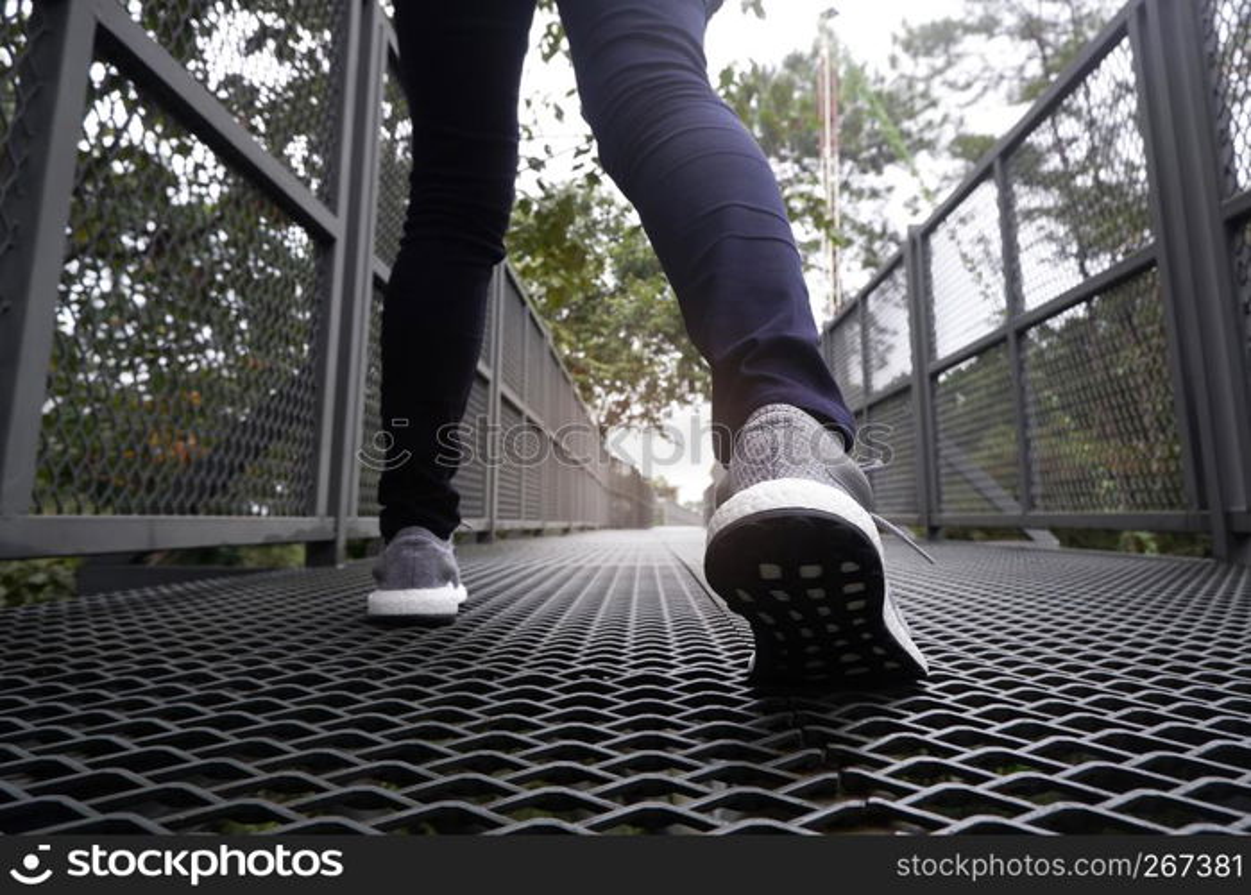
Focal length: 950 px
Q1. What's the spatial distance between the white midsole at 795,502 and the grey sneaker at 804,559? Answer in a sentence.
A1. They're about 33 millimetres apart.

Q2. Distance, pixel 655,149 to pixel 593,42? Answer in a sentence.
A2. That's roughly 115 millimetres.

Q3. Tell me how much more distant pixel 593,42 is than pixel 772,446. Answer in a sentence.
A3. Depth difference is 133 millimetres.

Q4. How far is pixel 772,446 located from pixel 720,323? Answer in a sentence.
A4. I'd say 106 millimetres.

